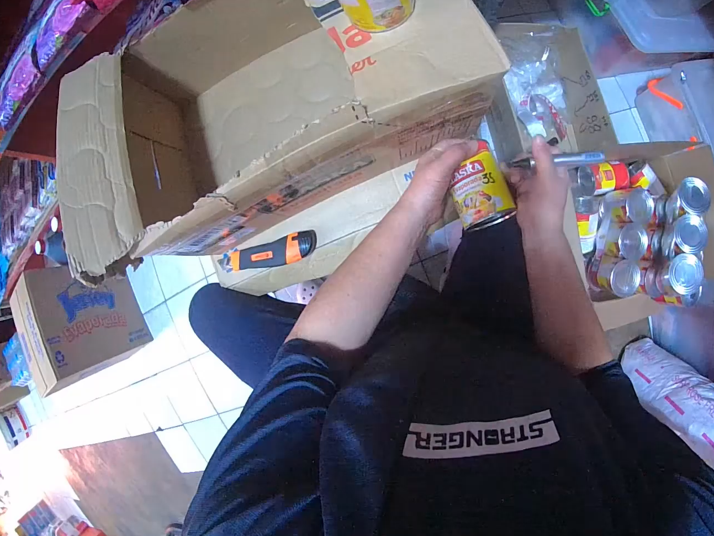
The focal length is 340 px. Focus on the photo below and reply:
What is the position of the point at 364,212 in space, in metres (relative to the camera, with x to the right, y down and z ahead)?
(0.010, -0.082, 0.493)

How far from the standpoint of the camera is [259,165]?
0.283 metres

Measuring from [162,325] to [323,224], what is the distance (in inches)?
33.25

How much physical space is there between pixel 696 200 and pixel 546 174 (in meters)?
0.377

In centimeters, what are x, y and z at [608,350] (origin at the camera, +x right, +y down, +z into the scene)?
(27.6, 9.7, 29.4)

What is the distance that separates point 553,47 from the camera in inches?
25.36

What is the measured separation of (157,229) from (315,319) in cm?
19.7

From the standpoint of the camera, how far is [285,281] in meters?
0.549

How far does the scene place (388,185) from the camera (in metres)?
0.483

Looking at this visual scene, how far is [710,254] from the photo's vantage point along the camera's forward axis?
1.367 ft

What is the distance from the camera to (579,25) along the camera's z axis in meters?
0.618

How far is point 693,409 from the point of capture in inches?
16.27

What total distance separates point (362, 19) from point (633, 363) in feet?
3.306

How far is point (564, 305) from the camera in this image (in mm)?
323

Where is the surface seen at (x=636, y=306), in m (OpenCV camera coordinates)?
(0.781, 0.118, 0.715)

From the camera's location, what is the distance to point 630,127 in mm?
716
